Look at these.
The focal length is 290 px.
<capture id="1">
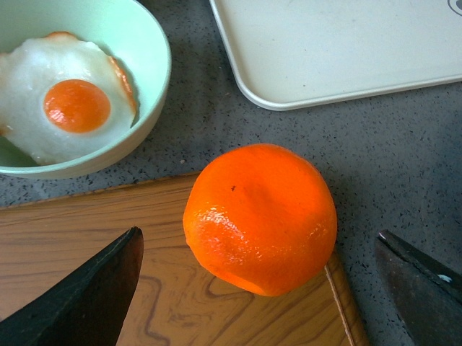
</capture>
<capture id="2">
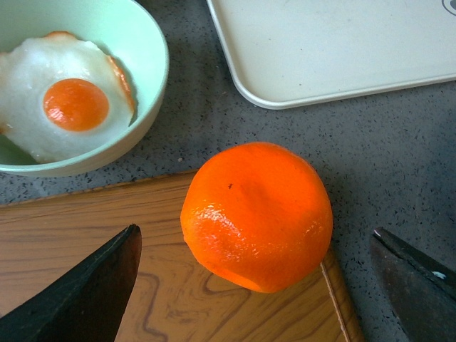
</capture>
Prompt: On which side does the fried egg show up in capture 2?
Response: Left

